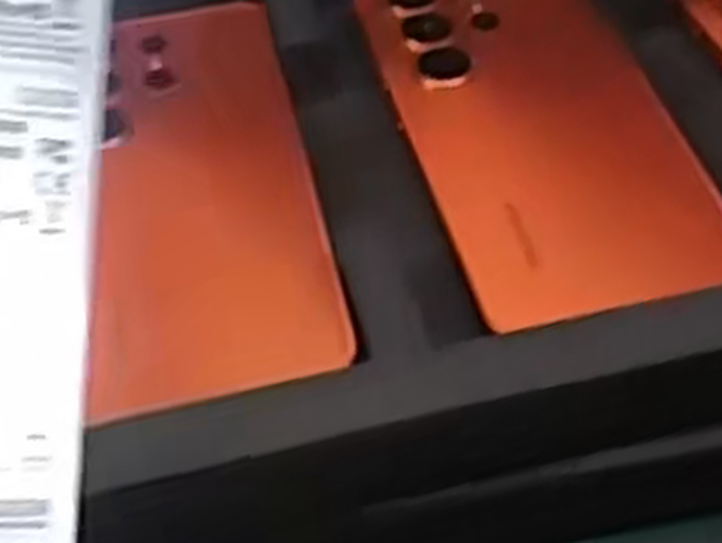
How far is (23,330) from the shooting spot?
0.764 feet

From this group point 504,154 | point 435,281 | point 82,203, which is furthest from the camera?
point 504,154

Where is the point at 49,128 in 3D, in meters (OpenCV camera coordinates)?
(-0.054, -0.025, 0.242)

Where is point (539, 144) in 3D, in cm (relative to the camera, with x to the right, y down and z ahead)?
(5.3, -3.8, 40.0)

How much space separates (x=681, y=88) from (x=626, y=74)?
0.017m

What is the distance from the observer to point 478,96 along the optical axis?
0.415 meters

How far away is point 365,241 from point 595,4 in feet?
0.448

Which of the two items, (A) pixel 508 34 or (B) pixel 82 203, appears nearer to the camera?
(B) pixel 82 203

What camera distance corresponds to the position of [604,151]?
394mm

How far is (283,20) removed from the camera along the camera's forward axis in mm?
440

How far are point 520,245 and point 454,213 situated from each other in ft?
0.074

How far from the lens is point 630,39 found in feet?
1.421

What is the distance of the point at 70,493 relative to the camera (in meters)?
0.218

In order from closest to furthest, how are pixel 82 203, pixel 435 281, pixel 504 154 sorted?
pixel 82 203 < pixel 435 281 < pixel 504 154

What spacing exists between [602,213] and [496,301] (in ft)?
0.146

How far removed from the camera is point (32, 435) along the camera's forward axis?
22.5cm

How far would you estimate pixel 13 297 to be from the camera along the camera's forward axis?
0.234 m

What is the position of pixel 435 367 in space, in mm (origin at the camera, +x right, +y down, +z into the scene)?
(18, 24, 334)

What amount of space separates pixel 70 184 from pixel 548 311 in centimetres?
14.9

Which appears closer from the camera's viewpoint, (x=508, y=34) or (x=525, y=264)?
(x=525, y=264)

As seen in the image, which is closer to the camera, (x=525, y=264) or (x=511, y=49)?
(x=525, y=264)

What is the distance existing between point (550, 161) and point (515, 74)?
0.041m

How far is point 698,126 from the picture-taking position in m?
0.399
